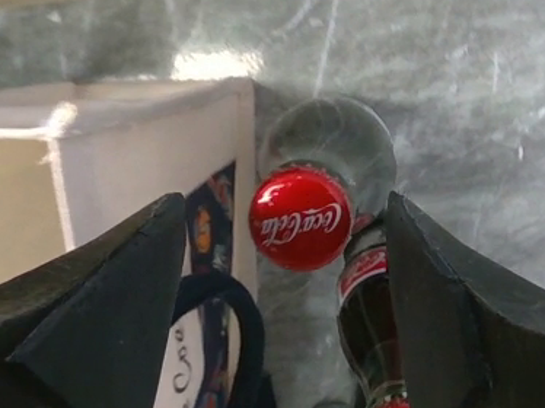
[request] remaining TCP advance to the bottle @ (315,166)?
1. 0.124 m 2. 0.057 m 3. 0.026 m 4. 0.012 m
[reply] 4
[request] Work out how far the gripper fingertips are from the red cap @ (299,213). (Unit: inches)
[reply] 0.3 in
